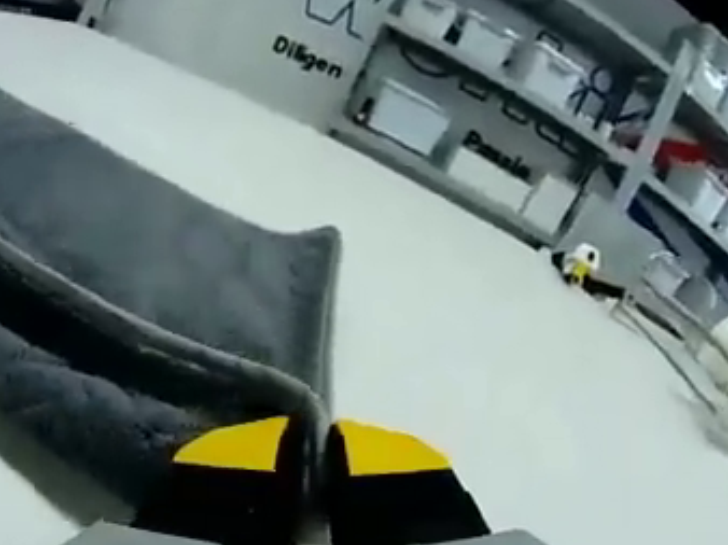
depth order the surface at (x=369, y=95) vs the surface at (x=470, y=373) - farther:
surface at (x=369, y=95)
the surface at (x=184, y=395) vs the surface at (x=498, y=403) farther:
surface at (x=498, y=403)
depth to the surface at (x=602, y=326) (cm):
72.4
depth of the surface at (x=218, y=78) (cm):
252.6
